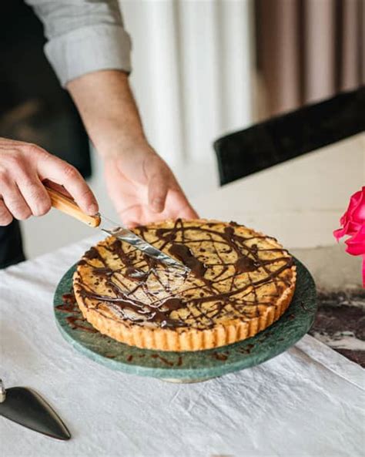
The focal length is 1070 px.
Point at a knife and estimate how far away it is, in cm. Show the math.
Location: (111, 229)
Endpoints: (45, 186), (189, 270)
Size in pixels = sqrt((189 - 45)**2 + (270 - 186)**2) = 167 px
Actual size ~ 19.9 cm
Depth = focal length * actual size / size in pixels = 1070 * 19.9 / 167 = 127.5 cm
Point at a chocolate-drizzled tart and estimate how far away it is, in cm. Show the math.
Location: (191, 300)
Endpoints: (75, 295), (294, 278)
Size in pixels = sqrt((294 - 75)**2 + (295 - 278)**2) = 220 px
Actual size ~ 24.3 cm
Depth = focal length * actual size / size in pixels = 1070 * 24.3 / 220 = 118.2 cm
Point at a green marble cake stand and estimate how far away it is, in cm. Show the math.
Location: (197, 358)
Endpoints: (75, 347), (310, 326)
Size in pixels = sqrt((310 - 75)**2 + (347 - 326)**2) = 236 px
Actual size ~ 24.6 cm
Depth = focal length * actual size / size in pixels = 1070 * 24.6 / 236 = 111.5 cm
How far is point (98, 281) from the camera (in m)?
1.212
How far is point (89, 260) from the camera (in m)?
1.260
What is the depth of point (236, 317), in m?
1.128
